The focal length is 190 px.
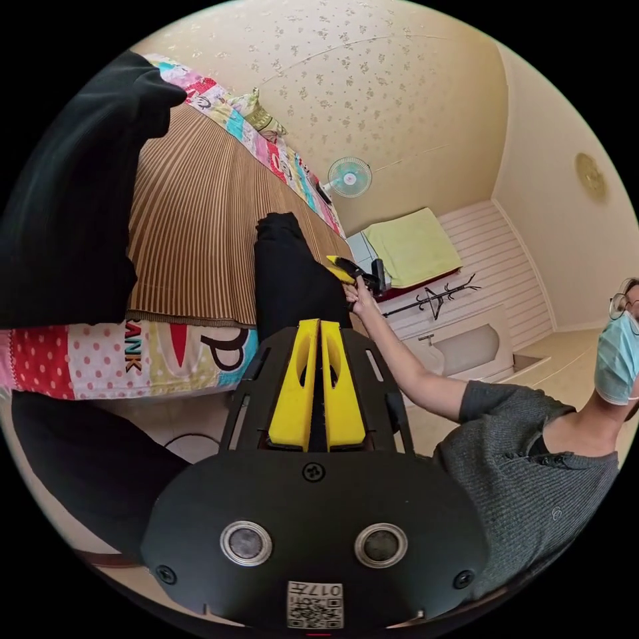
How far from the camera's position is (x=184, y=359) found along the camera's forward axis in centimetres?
27.2

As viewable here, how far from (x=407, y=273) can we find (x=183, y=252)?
2762 mm

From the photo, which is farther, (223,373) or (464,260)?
(464,260)

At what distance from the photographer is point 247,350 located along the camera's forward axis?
39.4 centimetres

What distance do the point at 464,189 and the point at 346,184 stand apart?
2.26 meters

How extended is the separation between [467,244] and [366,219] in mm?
1781

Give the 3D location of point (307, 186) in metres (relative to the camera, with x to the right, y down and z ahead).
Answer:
(-0.126, -1.202, 1.344)

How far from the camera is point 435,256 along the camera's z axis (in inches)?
95.39

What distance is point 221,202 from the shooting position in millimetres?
435

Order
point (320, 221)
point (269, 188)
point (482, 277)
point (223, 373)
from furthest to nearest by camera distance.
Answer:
point (482, 277) > point (320, 221) > point (269, 188) > point (223, 373)

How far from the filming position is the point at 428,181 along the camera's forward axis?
1.93 meters

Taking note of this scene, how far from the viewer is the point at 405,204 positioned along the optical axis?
237.4cm

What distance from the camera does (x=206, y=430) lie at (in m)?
0.83

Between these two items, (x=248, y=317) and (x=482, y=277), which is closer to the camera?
(x=248, y=317)

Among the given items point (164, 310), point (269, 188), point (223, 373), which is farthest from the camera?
point (269, 188)

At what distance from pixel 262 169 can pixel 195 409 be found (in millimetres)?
1337

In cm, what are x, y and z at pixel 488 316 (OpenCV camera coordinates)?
(255.1, -15.6, 220.3)

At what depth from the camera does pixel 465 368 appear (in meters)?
2.36

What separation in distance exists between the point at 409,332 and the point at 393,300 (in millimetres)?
579

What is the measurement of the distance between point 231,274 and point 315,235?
2.610ft

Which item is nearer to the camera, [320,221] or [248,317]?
[248,317]

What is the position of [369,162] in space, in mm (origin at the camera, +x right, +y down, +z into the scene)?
(543, -1889, 1624)

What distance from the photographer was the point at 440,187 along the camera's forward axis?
202.7cm
